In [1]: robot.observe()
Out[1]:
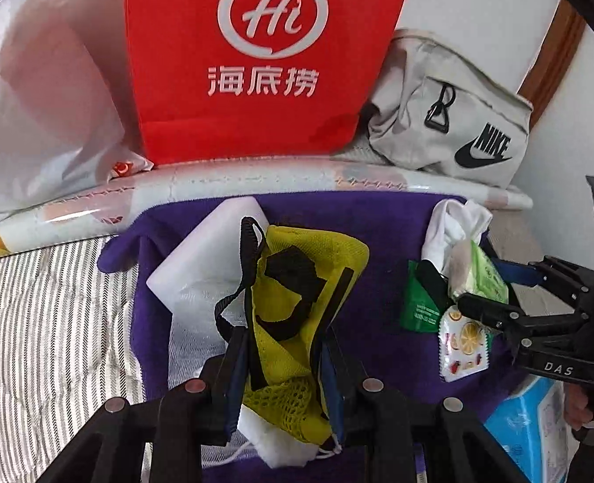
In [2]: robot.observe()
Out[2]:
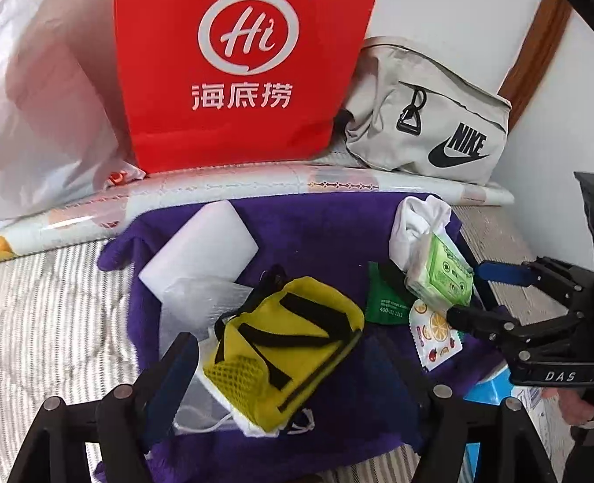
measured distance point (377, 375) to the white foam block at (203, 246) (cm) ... 13
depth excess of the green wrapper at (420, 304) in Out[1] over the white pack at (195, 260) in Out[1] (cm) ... 6
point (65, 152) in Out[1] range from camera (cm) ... 15
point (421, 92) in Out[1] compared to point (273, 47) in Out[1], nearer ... point (273, 47) in Out[1]
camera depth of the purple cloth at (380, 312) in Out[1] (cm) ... 20
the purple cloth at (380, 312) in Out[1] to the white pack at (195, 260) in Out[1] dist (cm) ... 14
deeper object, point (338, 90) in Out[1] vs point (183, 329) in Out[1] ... point (338, 90) in Out[1]
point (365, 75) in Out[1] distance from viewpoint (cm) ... 22
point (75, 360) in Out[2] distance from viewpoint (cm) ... 14
